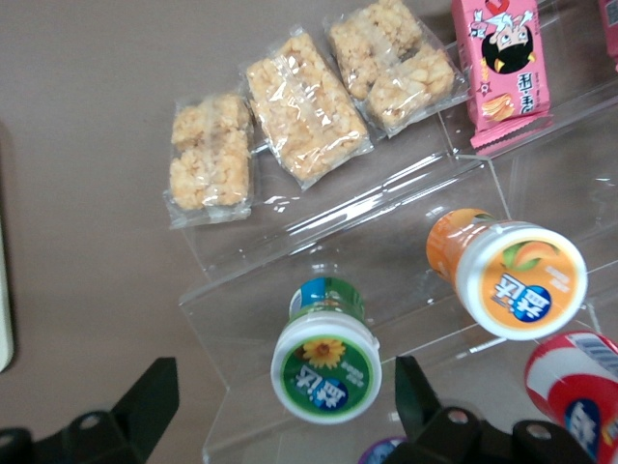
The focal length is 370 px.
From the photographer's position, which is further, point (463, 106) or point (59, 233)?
point (59, 233)

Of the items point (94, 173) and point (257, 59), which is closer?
point (257, 59)

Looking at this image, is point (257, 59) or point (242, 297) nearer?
point (257, 59)

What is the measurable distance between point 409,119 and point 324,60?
0.278 feet

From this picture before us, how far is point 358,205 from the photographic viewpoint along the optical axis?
33.3 cm

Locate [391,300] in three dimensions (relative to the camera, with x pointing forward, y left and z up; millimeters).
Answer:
(348, -73, -63)

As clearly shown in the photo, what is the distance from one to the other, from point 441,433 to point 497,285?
0.326ft

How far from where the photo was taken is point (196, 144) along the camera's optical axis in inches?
11.58

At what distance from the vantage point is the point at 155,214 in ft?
1.134

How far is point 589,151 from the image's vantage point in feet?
1.044

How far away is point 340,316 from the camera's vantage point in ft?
0.610

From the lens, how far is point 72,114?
0.334m

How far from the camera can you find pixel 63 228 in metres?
0.352

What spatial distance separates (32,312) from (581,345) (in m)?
0.454

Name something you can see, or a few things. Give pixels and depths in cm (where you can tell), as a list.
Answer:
- clear rack (386,209)
- gum (326,361): 17.9 cm

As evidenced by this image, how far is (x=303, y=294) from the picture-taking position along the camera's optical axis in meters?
0.236

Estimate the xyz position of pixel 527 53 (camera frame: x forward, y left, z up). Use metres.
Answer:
(0.246, -0.143, 0.120)

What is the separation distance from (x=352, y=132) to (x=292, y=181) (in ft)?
0.265
